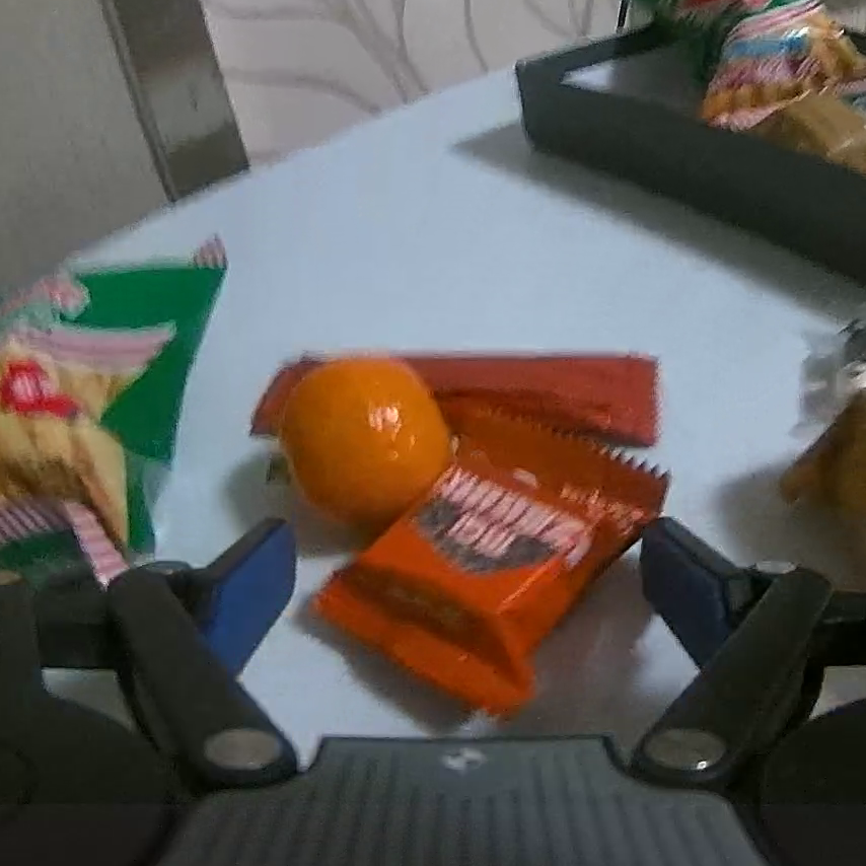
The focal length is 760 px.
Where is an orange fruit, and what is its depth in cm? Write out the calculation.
Position in the image: (366, 443)
Opposite edges: (303, 378), (421, 496)
Size in the image = √((421 - 303)² + (496 - 378)²) = 167 px
Actual size ≈ 3.9 cm
Depth = focal length · actual size / size in the image = 760 · 3.9 / 167 = 17.7 cm
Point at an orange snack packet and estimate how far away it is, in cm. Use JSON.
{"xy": [496, 553], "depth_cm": 14.8}
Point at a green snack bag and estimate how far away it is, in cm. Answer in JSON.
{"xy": [40, 426], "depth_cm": 14.9}
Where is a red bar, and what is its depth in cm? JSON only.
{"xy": [557, 385], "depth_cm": 20.2}
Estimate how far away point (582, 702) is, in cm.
14.0
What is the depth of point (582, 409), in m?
0.20
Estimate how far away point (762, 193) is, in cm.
25.2
